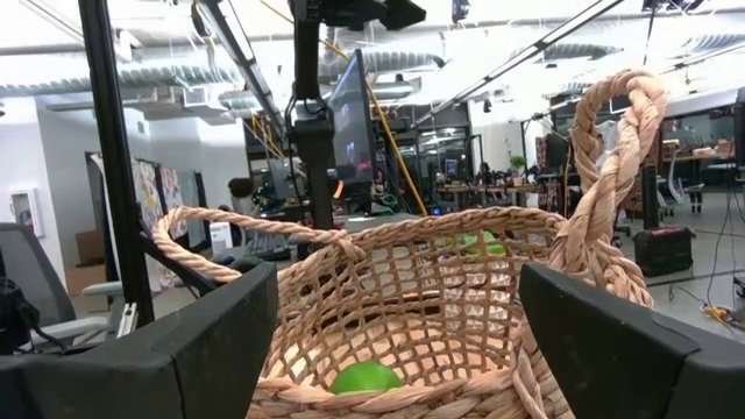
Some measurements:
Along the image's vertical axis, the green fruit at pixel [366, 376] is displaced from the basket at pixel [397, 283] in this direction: down.
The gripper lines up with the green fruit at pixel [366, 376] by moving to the left.
